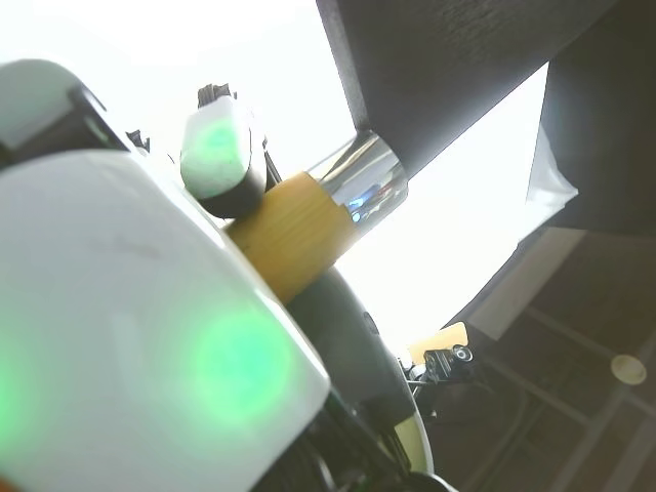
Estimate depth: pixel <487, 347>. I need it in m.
About 2.16 meters.
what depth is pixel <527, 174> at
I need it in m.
Maybe 0.59 meters.
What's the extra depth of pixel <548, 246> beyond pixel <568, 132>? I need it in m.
About 1.59 meters further away.
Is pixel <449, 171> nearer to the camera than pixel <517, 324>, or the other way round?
Pixel <449, 171>, it seems.
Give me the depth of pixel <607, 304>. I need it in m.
2.09 meters.
